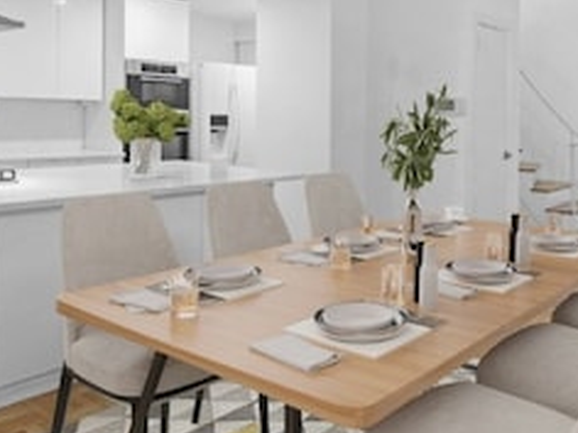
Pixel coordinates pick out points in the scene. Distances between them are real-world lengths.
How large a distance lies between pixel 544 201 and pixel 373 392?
20.9 ft

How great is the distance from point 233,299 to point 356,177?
315 centimetres

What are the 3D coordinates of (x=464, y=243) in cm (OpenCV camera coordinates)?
(66, 9, 279)

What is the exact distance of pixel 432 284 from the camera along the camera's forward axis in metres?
1.84

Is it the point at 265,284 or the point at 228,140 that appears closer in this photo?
the point at 265,284

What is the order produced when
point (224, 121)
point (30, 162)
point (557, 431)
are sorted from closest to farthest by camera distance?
1. point (557, 431)
2. point (30, 162)
3. point (224, 121)

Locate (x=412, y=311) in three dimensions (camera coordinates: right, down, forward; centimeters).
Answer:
(30, 23, 185)

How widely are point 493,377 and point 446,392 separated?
369 millimetres

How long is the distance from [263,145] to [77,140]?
1.99 m

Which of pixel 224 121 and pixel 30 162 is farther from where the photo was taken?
pixel 224 121

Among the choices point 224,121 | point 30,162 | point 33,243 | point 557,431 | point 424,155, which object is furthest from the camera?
point 224,121

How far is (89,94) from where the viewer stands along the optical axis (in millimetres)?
5824

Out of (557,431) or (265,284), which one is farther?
(265,284)

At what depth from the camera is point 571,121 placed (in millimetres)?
7418

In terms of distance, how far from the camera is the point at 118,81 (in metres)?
5.80

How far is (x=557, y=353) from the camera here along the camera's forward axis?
6.92 ft

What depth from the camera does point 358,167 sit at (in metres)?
5.00

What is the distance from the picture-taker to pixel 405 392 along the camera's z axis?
138cm

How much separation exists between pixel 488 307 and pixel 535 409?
0.29 meters

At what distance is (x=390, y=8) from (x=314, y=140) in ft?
3.52

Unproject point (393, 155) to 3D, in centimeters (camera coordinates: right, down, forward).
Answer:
(30, -19, 212)

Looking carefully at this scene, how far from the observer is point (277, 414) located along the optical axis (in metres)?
3.09

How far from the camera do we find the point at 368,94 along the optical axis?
502 centimetres
